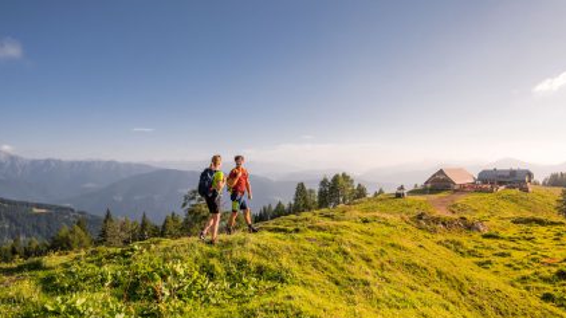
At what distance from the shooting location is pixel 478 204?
56.8 m

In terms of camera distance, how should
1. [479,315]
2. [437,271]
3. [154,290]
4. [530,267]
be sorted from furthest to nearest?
[530,267] → [437,271] → [479,315] → [154,290]

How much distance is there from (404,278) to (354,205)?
4214 centimetres

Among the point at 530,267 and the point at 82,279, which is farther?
the point at 530,267

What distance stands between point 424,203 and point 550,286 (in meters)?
36.3

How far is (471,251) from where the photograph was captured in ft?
84.7

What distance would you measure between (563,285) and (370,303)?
1747 cm

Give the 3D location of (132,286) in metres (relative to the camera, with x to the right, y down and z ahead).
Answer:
(-4.79, 4.12, 10.06)

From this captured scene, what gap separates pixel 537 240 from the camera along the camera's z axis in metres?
32.3

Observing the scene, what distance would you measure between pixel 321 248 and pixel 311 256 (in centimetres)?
125

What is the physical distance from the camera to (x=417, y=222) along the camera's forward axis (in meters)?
31.3

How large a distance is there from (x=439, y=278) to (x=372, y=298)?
6.39m

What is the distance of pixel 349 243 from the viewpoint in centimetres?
1674

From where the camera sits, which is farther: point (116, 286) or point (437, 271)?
point (437, 271)

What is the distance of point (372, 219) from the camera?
27.7 meters

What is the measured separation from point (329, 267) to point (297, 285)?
9.02 ft

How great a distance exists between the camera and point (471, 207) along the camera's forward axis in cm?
5435

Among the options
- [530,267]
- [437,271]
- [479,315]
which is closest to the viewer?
[479,315]

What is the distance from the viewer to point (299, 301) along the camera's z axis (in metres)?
9.13

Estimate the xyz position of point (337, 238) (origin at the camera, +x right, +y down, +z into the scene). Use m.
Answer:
(3.00, 4.44, 17.19)

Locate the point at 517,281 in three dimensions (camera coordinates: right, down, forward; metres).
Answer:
(15.45, 8.16, 20.25)

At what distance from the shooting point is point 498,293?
53.1 ft

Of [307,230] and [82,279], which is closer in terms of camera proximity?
[82,279]
